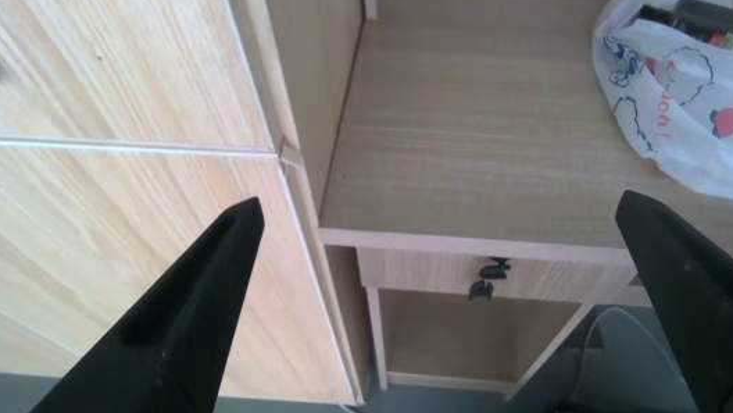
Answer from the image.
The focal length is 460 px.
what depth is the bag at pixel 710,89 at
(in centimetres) 37.4 cm
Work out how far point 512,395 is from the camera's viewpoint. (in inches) 36.8 in
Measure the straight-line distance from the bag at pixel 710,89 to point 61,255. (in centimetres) 62.1 cm
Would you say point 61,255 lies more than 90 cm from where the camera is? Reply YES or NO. NO
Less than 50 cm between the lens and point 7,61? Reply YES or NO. YES
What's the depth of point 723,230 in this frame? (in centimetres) 39.7 cm
